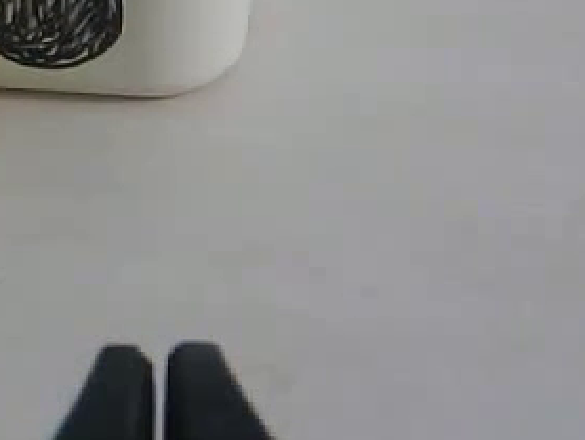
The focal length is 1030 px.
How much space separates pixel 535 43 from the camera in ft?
1.740

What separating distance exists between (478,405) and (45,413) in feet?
0.459

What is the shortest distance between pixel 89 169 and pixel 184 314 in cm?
9.7

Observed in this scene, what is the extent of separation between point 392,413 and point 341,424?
0.017 metres

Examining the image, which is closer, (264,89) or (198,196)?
(198,196)

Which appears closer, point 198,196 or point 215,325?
point 215,325

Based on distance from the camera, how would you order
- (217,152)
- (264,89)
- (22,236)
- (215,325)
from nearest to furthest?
(215,325), (22,236), (217,152), (264,89)

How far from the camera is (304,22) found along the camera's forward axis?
0.540m

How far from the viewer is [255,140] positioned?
1.503ft

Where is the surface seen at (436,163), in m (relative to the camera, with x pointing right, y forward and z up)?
(0.061, 0.450, 0.024)

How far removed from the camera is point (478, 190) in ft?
1.434

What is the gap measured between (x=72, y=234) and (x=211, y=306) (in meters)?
0.068

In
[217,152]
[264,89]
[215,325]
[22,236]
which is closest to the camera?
[215,325]

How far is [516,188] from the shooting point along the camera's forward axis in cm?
43.9

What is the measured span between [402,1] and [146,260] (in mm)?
242

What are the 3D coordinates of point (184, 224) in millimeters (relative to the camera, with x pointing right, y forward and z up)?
(-43, 412, -2)

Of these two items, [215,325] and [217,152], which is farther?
[217,152]

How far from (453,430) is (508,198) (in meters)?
0.123

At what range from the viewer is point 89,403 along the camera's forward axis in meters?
0.100

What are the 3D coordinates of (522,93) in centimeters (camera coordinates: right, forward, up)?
(10.6, 49.4, 5.9)

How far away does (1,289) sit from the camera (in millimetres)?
378

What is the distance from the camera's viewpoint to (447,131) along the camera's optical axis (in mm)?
469

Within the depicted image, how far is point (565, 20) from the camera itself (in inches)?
21.68
